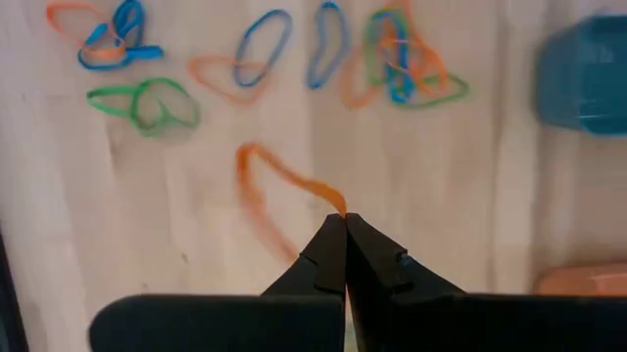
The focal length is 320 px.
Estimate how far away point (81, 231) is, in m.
0.303
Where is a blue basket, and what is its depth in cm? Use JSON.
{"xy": [593, 96], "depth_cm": 31.9}
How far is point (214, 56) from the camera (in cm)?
28.5
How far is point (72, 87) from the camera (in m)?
0.279
